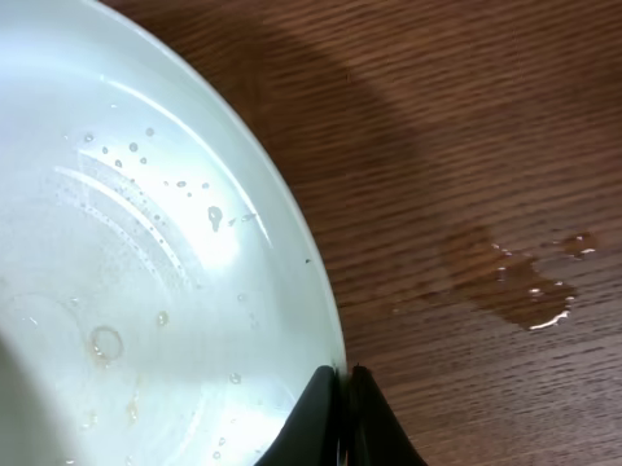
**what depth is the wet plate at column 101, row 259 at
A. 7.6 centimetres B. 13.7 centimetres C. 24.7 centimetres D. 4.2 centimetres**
B. 13.7 centimetres

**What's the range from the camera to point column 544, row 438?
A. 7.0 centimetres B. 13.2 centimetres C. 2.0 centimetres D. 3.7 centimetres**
B. 13.2 centimetres

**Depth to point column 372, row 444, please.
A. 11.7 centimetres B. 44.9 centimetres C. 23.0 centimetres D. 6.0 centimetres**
D. 6.0 centimetres

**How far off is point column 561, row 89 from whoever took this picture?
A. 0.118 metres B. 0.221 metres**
A. 0.118 metres

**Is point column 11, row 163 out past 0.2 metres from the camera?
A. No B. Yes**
A. No

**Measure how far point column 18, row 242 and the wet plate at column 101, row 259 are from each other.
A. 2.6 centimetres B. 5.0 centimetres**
A. 2.6 centimetres

